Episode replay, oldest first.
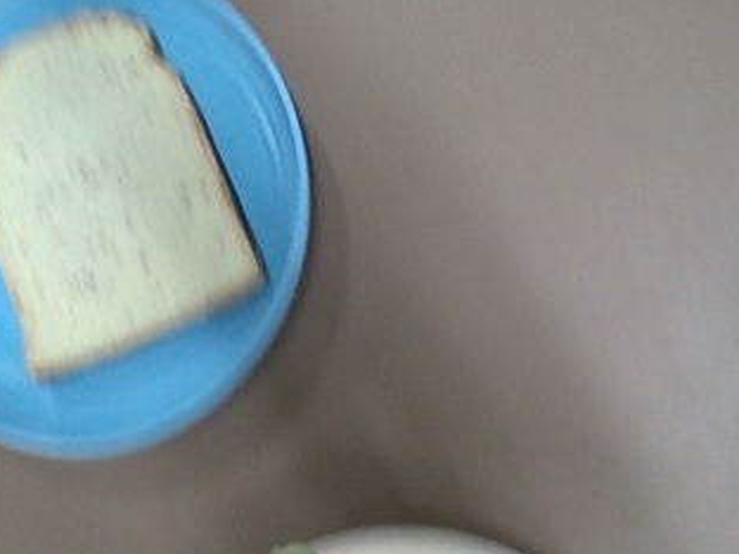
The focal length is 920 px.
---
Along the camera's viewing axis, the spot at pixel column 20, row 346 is 379 mm out.
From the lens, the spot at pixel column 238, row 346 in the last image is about 362 mm away.
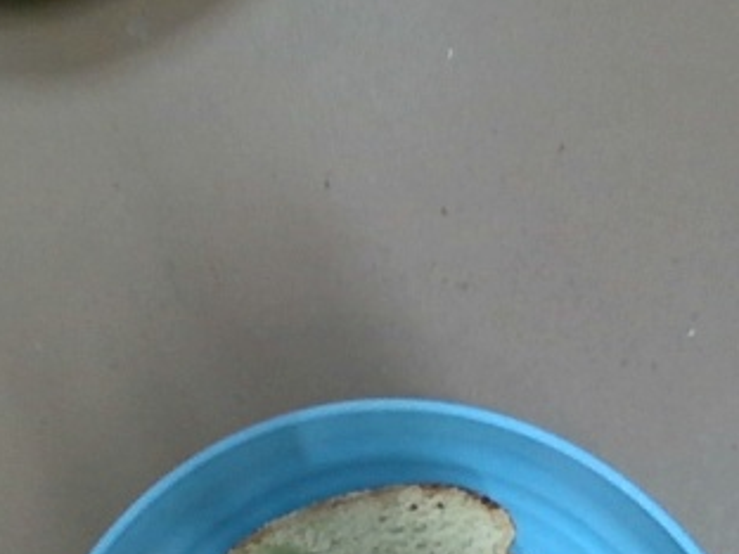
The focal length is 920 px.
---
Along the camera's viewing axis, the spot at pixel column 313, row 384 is 274 mm out.
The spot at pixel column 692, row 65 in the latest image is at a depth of 287 mm.
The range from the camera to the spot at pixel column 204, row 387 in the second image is 280 mm.
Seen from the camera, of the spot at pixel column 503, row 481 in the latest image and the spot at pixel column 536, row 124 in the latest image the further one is the spot at pixel column 536, row 124 in the latest image.
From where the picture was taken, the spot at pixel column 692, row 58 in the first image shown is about 347 mm away.
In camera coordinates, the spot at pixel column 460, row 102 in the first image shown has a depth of 365 mm.
